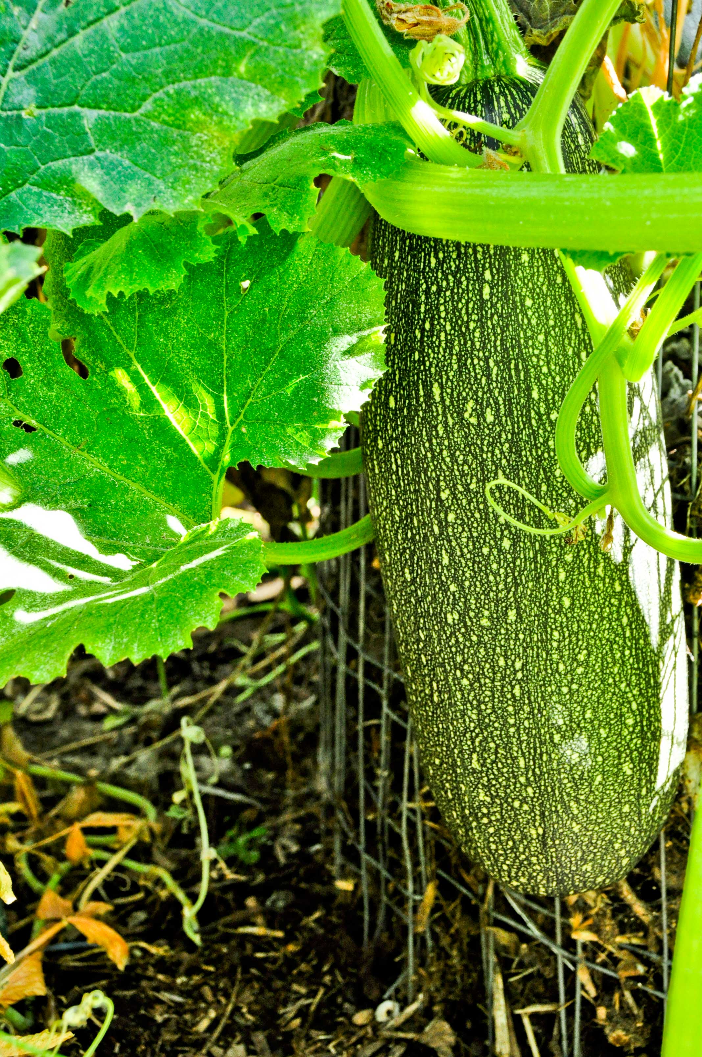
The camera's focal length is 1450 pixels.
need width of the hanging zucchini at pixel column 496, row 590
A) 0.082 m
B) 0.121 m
B) 0.121 m
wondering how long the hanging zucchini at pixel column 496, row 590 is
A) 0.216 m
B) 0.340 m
B) 0.340 m
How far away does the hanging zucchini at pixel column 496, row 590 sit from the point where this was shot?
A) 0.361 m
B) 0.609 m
B) 0.609 m
